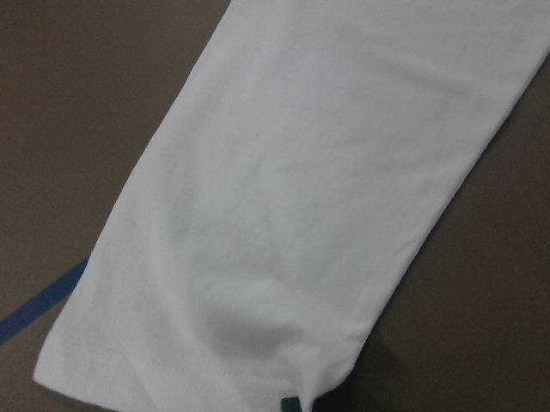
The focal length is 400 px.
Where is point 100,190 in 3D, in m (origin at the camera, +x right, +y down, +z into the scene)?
(-0.088, -0.009, 0.200)

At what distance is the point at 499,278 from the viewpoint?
17.0cm

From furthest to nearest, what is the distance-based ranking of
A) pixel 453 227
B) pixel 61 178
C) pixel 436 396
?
pixel 61 178 > pixel 453 227 > pixel 436 396

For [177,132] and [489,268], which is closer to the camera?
[489,268]

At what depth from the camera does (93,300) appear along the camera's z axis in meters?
0.18

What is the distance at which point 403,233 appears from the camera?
0.591 ft

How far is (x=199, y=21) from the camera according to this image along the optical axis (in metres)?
0.23

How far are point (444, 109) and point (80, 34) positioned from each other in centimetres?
21.2

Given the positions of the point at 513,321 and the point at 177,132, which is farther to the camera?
the point at 177,132

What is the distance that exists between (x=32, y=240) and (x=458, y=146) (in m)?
0.21

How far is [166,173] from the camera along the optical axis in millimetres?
200

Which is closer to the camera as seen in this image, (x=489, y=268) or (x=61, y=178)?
(x=489, y=268)

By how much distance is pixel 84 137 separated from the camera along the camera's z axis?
212mm

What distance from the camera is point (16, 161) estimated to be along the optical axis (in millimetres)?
210

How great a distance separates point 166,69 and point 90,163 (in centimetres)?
6.7

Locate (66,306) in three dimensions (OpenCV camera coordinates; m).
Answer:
(-0.094, 0.044, 0.180)

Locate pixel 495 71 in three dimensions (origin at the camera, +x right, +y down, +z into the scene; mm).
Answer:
(114, -71, 207)

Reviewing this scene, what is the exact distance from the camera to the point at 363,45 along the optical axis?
8.62 inches

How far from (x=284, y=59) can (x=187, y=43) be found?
0.188 ft

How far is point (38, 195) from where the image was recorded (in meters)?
0.20

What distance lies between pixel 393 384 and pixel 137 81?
19.8 centimetres

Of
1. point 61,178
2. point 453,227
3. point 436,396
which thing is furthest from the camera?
point 61,178

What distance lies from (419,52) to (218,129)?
11.5 cm
